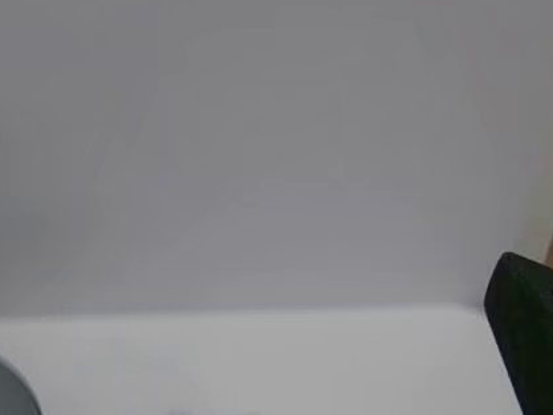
(1) I need to know if the spot at pixel <307, 318> is closer than 10 inches to the camera.
a) No b) Yes
Solution: a
(2) Now determine: the spot at pixel <329, 289> or the spot at pixel <211, 138>, which is farther from the camera?
a) the spot at pixel <329, 289> b) the spot at pixel <211, 138>
Solution: a
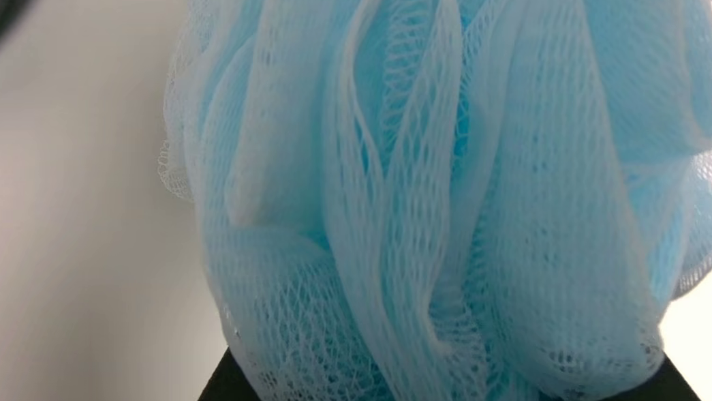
(3) I need to know if the spot at pixel <24, 177> is closer than 4 inches to the camera.
a) Yes b) No
Solution: b
